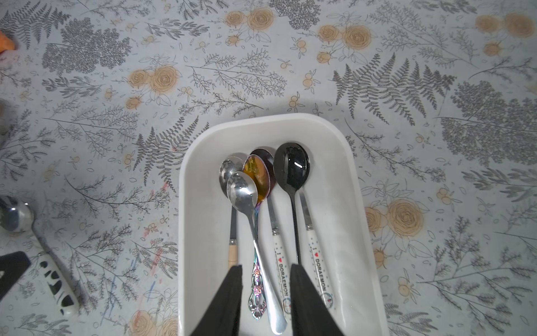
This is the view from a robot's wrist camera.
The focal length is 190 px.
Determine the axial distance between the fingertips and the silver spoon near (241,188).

Around 4.8 inches.

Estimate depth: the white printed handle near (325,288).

Around 7.7 inches.

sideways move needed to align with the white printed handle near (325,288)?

2.4 inches right.

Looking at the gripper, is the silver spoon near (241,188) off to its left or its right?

Left.

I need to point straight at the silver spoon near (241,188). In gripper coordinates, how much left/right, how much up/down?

1.2 inches left; 1.1 inches down.

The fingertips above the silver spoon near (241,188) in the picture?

No.

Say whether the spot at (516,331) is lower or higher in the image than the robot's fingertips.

Lower.

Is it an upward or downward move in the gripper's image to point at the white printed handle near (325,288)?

Down.

